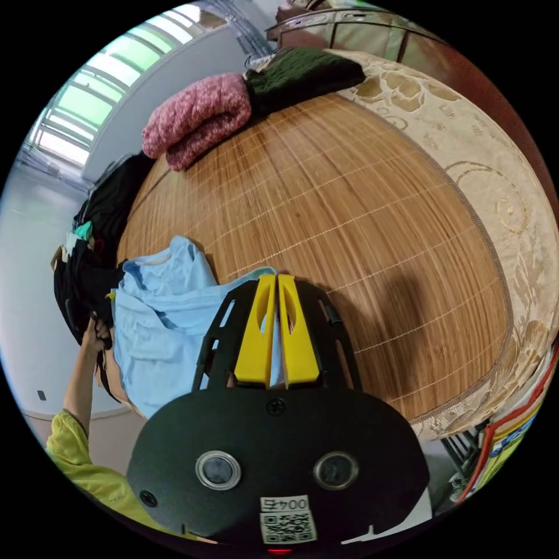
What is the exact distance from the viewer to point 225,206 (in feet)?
0.861

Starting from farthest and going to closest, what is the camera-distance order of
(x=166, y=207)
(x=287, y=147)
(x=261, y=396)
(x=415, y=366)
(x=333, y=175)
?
1. (x=166, y=207)
2. (x=287, y=147)
3. (x=333, y=175)
4. (x=415, y=366)
5. (x=261, y=396)

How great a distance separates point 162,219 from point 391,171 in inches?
20.20

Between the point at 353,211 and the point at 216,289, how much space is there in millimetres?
207

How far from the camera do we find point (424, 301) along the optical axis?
0.131 m

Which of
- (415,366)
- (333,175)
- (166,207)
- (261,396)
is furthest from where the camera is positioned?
(166,207)

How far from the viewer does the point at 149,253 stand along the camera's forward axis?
0.352 metres

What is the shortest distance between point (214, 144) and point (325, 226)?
1.300 feet

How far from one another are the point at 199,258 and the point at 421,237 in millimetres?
305

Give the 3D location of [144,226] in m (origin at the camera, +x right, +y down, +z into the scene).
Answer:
(-0.446, -0.186, 0.400)

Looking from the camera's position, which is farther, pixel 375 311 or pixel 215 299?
pixel 215 299

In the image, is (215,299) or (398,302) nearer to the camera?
(398,302)

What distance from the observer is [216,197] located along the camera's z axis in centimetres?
27.6

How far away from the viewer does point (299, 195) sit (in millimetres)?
212

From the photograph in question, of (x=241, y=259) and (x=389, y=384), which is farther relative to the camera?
(x=241, y=259)

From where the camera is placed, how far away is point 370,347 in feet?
0.486

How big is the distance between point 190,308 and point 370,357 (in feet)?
0.856

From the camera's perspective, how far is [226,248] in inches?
9.52

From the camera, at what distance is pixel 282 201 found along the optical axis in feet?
0.721

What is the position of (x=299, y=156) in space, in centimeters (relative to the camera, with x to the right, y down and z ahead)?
(3.3, -21.3, 22.3)

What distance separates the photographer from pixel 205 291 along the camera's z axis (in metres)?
0.219

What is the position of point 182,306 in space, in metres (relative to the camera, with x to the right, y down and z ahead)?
(-0.166, 0.040, 0.244)

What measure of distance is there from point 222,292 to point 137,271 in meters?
0.372
